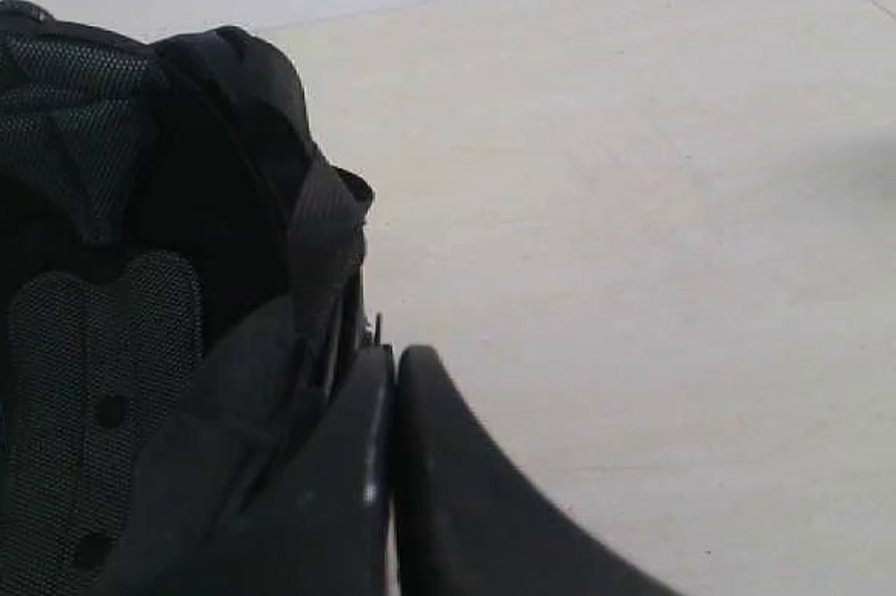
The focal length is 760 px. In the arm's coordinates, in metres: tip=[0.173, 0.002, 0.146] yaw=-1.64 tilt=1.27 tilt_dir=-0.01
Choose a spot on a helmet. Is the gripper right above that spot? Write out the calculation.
Helmet: at (95, 325)
Going straight down, the gripper lands: below the image
Error right in the image ≈ -0.140 m
Error up in the image ≈ 0.137 m
Image right, in the arm's axes = (cos(yaw), sin(yaw)) = (cos(-1.64), sin(-1.64)) = (-0.069, -0.998)
Image up, in the arm's axes = (-sin(yaw), cos(yaw)) = (0.998, -0.069)
Move = error right · image right + error up · image up = -0.140 · (-0.069, -0.998) + 0.137 · (0.998, -0.069) = (0.146, 0.130) m
Target = tip + move = (0.173, 0.002) + (0.146, 0.130) = (0.319, 0.132) m
Distance to move = √(0.146² + 0.130²) = 0.195 m
Lined up (within 0.02 m)? 0.195 ≥ 0.02, so no
